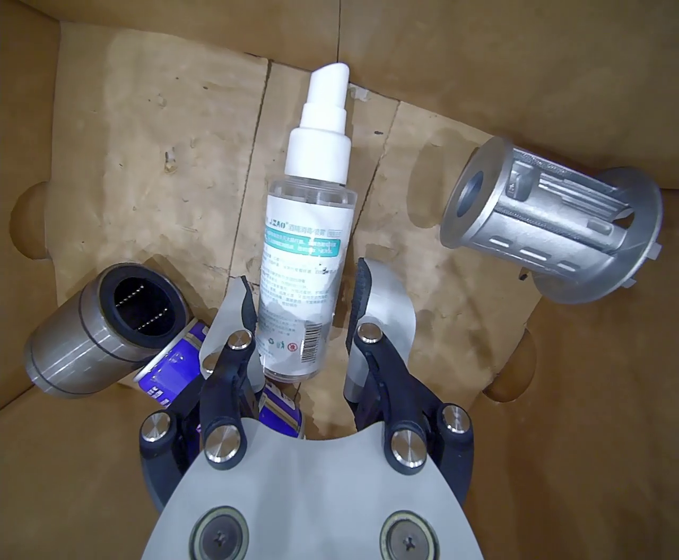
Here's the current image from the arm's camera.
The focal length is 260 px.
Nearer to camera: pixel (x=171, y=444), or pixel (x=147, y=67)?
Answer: For pixel (x=171, y=444) versus pixel (x=147, y=67), closer to the camera is pixel (x=171, y=444).
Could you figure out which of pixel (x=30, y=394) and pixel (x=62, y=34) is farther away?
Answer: Of pixel (x=30, y=394) and pixel (x=62, y=34), the more distant from the viewpoint is pixel (x=30, y=394).
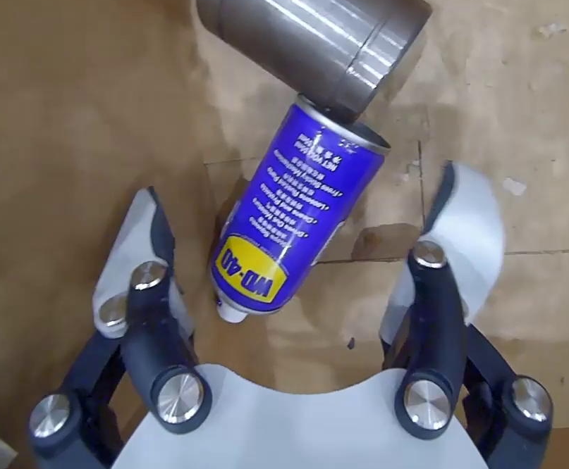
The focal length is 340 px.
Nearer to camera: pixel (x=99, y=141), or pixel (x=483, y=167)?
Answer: For pixel (x=99, y=141) versus pixel (x=483, y=167), closer to the camera is pixel (x=99, y=141).
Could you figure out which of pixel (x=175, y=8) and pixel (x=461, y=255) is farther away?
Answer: Of pixel (x=175, y=8) and pixel (x=461, y=255), the more distant from the viewpoint is pixel (x=175, y=8).
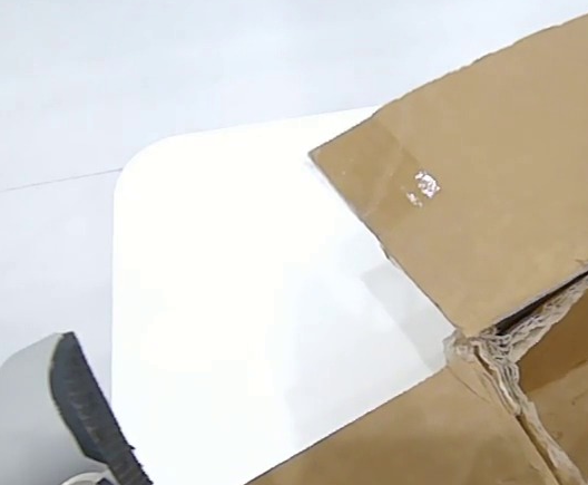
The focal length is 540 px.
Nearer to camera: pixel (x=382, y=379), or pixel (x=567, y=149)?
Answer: For pixel (x=382, y=379) versus pixel (x=567, y=149), closer to the camera is pixel (x=567, y=149).
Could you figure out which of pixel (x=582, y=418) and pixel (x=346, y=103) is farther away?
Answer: Of pixel (x=582, y=418) and pixel (x=346, y=103), the more distant from the viewpoint is pixel (x=346, y=103).
